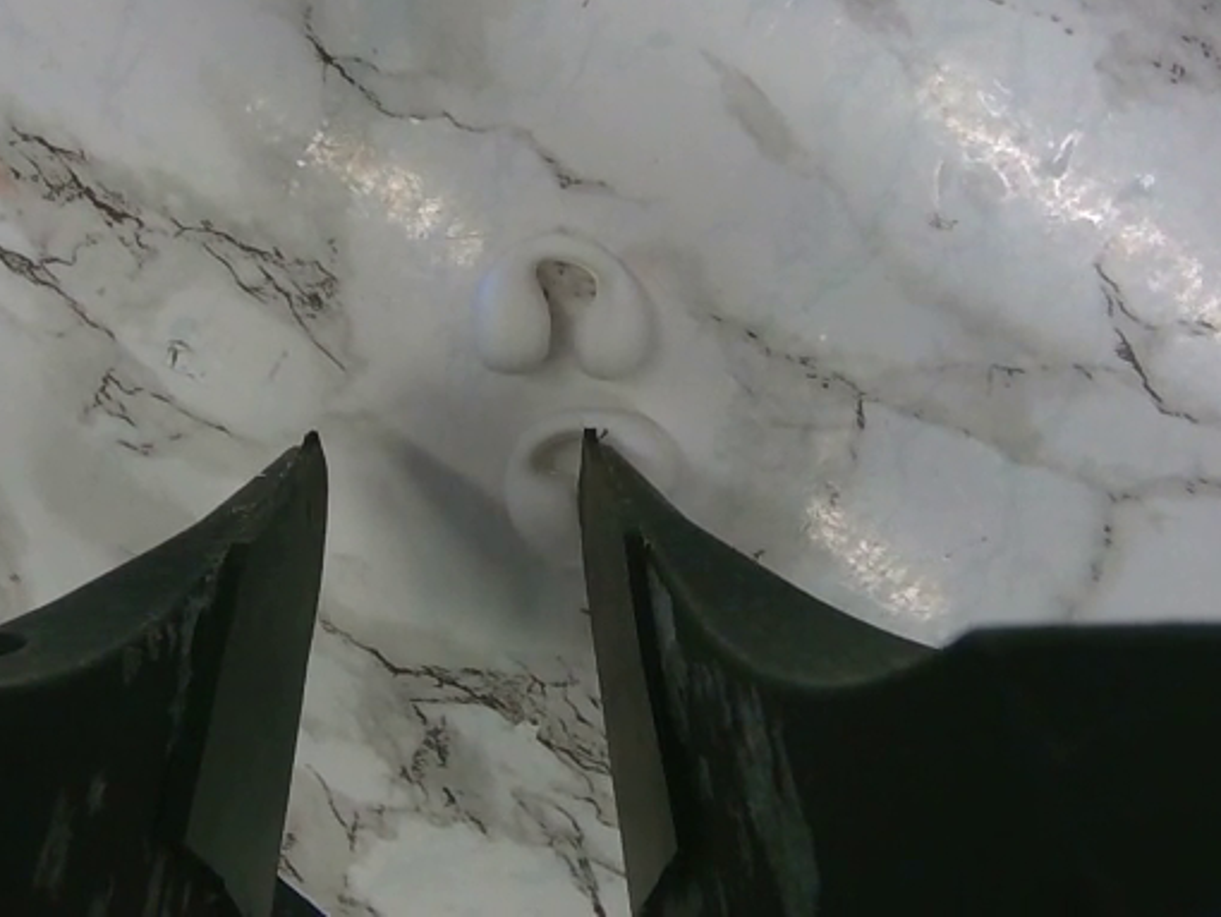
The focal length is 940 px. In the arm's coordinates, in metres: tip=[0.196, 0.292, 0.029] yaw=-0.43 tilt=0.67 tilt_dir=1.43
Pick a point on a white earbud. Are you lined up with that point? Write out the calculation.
White earbud: at (513, 319)
Where the gripper would land if lowered vertically: (477, 437)
Offset right in the picture ≈ 0.007 m
Offset up in the picture ≈ 0.022 m
Picture right, in the arm's axes = (cos(yaw), sin(yaw)) = (cos(-0.43), sin(-0.43)) = (0.909, -0.417)
Picture up, in the arm's axes = (-sin(yaw), cos(yaw)) = (0.417, 0.909)
Move = offset right * picture right + offset up * picture up = 0.007 * (0.909, -0.417) + 0.022 * (0.417, 0.909) = (0.016, 0.017) m
Goal = tip + move = (0.196, 0.292) + (0.016, 0.017) = (0.212, 0.309) m
Length of the move = sqrt(0.016^2 + 0.017^2) = 0.023 m
Lined up (within 0.02 m)? 0.023 >= 0.02, so no
